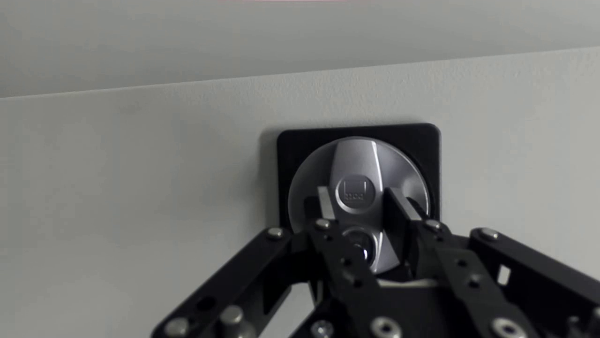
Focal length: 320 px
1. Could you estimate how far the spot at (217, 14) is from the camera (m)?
0.329
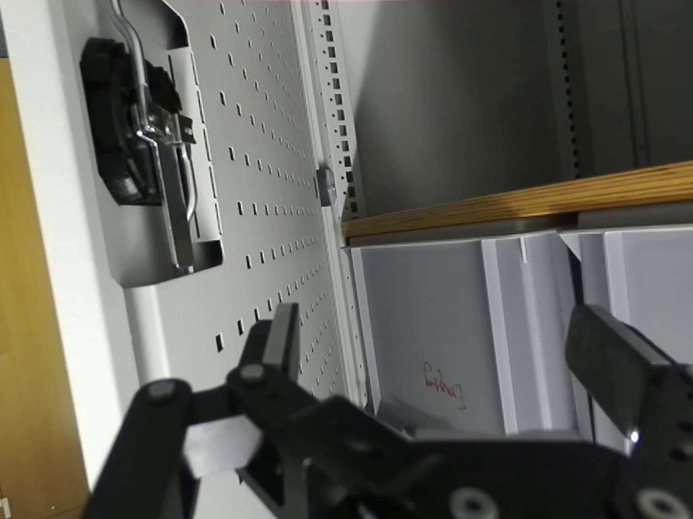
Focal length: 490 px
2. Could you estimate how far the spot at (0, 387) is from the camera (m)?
2.495
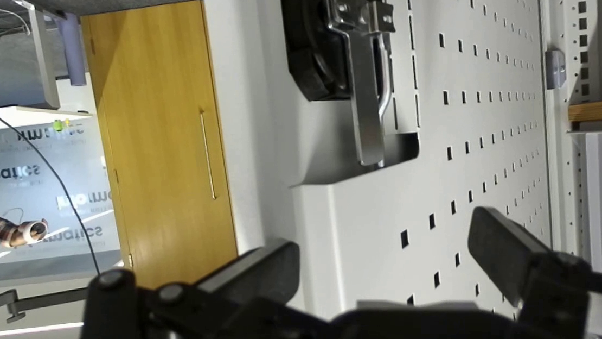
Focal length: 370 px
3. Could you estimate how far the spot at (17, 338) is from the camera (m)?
3.324
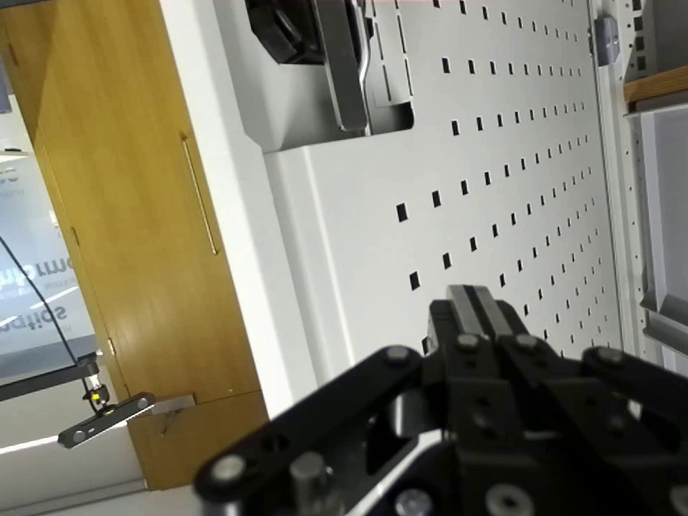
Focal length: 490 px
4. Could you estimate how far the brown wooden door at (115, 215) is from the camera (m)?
2.971
